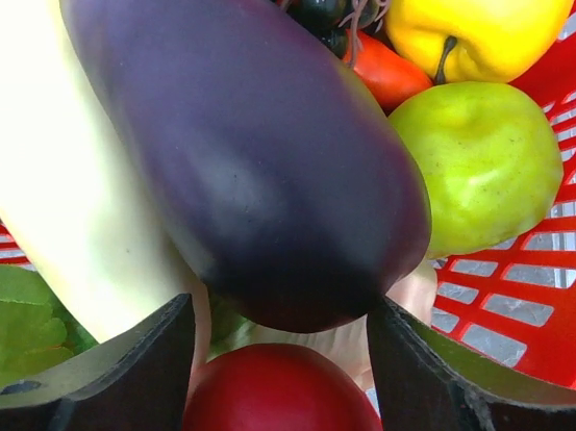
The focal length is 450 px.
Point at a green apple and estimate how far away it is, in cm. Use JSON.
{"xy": [473, 127], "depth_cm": 16.7}
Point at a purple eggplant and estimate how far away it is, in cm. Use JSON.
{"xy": [273, 160], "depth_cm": 10.6}
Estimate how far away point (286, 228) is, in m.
0.109
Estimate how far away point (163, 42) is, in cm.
11.0
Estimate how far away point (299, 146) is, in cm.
10.7
